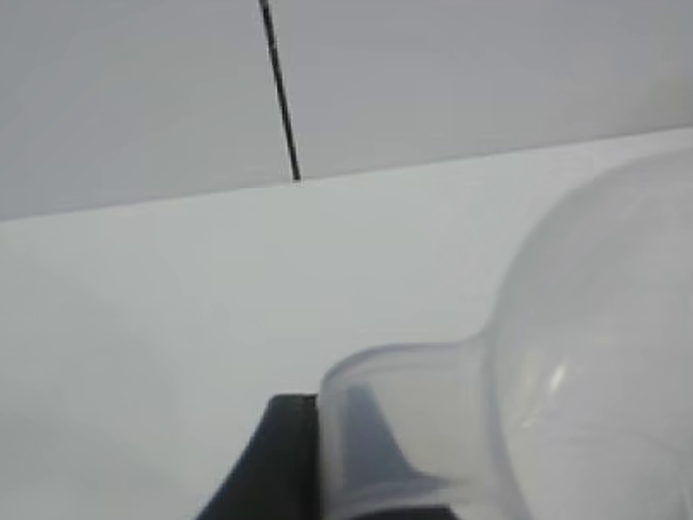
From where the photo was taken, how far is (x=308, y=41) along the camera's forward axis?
0.40m

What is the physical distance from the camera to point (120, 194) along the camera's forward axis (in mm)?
468

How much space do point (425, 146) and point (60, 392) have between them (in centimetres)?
22.0

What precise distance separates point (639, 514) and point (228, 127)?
254mm

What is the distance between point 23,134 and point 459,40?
0.21 metres

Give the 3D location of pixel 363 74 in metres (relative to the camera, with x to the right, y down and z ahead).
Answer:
(0.008, -0.088, 0.419)

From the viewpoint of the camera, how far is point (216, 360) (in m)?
0.40

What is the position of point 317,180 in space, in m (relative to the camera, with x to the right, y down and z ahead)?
(-0.015, -0.043, 0.476)

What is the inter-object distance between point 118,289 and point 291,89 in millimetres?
130

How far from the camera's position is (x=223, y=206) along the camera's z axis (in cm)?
46.8

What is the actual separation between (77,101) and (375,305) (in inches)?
6.66

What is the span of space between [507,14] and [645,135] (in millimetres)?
128

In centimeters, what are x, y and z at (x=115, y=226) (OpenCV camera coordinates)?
(-12.2, -1.8, 46.5)

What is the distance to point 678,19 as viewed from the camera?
41.6cm

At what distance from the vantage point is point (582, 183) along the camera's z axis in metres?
0.46

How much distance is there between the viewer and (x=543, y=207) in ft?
1.47

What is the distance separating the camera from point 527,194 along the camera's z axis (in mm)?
457

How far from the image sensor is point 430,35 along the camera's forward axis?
40.4cm
